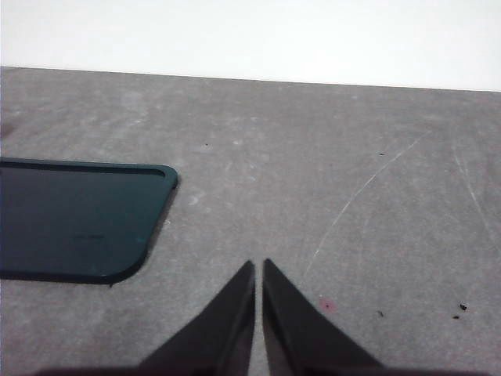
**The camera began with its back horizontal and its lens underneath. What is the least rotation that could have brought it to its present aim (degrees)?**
56

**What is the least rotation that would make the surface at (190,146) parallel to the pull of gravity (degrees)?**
90

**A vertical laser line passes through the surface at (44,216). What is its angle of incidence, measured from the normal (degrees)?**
1

